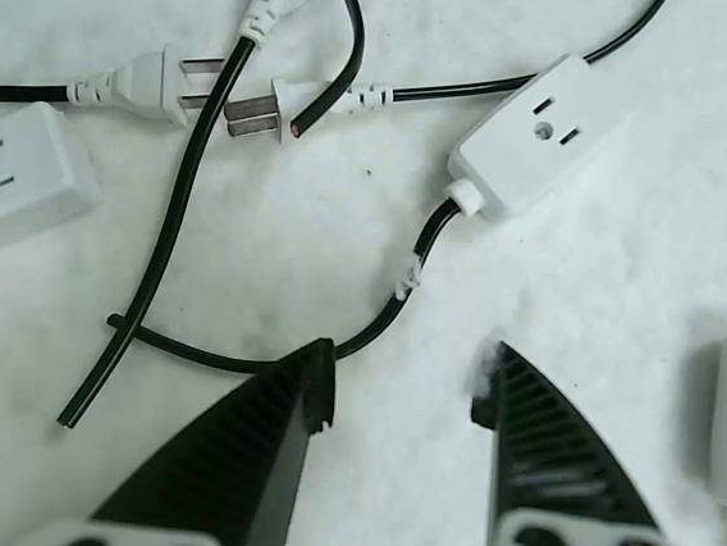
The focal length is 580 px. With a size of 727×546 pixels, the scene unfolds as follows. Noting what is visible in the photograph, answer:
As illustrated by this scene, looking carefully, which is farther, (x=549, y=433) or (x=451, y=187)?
(x=451, y=187)

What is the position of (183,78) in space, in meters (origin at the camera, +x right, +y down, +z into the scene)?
(-0.058, -0.063, 0.190)

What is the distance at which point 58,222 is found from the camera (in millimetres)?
187

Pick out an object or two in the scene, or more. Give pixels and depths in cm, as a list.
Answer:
- tilted outlet socket (536, 132): 17.5 cm

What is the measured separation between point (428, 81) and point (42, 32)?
5.30 inches

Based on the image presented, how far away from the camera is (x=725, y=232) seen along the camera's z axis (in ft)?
0.607

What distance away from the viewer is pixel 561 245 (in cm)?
18.5

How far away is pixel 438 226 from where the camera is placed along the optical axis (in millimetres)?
177

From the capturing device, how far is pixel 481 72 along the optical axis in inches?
7.85

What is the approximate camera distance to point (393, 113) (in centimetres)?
19.6

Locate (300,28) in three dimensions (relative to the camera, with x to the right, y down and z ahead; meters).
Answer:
(-0.022, -0.085, 0.204)

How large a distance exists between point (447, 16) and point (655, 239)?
0.341ft

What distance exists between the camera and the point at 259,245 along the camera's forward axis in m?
0.185

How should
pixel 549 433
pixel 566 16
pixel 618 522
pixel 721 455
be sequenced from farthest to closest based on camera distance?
pixel 566 16
pixel 721 455
pixel 549 433
pixel 618 522

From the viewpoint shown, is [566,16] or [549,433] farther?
[566,16]

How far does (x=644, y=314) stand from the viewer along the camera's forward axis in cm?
17.9

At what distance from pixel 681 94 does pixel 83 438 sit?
221 mm

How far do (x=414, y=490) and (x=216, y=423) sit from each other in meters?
0.083
